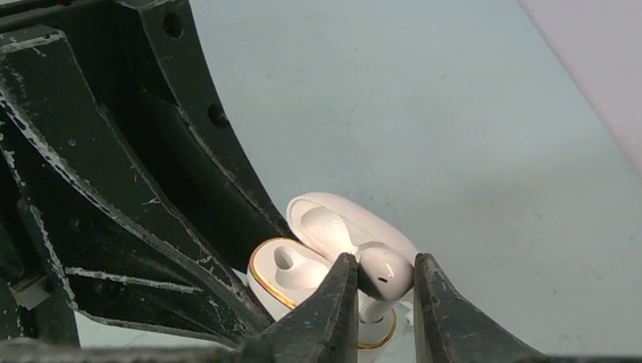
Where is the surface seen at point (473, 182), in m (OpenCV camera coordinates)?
(0.185, 0.000, 0.577)

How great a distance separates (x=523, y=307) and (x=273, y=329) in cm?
48.1

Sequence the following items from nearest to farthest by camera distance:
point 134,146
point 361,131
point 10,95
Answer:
point 10,95
point 134,146
point 361,131

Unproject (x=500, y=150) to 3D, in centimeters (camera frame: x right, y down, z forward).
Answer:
(23.3, -4.1, 61.4)

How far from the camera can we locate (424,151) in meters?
0.59

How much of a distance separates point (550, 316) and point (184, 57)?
18.84 inches

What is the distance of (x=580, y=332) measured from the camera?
0.50m

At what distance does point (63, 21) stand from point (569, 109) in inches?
27.38

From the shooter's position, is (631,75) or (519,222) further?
(631,75)

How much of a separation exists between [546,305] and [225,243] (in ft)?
1.44

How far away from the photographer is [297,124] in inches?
22.34

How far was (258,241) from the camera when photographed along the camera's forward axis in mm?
182

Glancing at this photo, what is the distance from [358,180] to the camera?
1.783 ft

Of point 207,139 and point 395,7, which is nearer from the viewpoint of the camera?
point 207,139

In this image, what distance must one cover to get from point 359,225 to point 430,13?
2.116 feet

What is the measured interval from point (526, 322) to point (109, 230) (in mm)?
448

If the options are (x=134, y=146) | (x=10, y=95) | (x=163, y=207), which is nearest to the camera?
(x=10, y=95)

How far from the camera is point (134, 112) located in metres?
0.18

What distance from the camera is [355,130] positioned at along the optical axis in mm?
580

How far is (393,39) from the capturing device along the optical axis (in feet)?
2.23

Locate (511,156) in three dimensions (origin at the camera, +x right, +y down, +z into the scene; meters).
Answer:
(0.246, -0.032, 0.612)

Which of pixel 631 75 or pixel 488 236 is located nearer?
pixel 488 236

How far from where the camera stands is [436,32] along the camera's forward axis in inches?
27.93
